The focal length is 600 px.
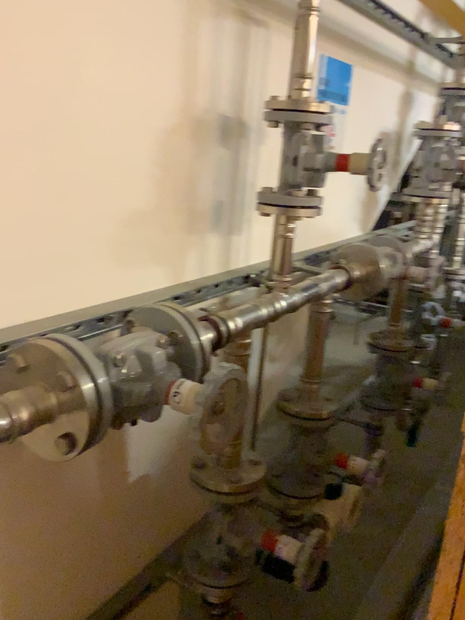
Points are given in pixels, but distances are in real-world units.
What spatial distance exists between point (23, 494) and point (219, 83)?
896 mm

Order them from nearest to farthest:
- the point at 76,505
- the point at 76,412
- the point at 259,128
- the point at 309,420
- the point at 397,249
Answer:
1. the point at 76,412
2. the point at 76,505
3. the point at 259,128
4. the point at 309,420
5. the point at 397,249

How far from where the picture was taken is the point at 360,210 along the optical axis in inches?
81.7

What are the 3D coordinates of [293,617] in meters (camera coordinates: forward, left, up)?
(2.03, -0.21, -1.04)

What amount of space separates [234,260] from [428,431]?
2350mm

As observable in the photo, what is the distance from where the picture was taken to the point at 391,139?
86.5 inches

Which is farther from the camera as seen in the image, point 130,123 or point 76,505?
point 76,505

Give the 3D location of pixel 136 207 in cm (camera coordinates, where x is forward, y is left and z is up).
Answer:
(113, 18, 19)

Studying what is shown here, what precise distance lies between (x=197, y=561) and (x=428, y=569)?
1211mm

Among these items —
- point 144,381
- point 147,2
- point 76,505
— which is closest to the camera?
point 144,381

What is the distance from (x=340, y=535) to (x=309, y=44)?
6.45ft

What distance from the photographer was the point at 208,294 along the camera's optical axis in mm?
1212

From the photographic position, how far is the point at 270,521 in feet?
4.32

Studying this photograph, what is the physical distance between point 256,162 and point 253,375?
1.71 feet

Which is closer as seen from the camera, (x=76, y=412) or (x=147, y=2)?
(x=76, y=412)

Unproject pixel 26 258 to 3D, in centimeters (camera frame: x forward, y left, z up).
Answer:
(94, 32, 8)

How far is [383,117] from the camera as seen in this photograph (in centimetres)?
211

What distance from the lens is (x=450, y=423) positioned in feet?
11.2

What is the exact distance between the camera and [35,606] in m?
1.12

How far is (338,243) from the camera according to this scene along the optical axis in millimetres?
1835

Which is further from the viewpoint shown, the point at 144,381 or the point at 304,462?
the point at 304,462

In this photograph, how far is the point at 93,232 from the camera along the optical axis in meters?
1.05

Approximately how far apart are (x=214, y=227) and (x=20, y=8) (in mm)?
632
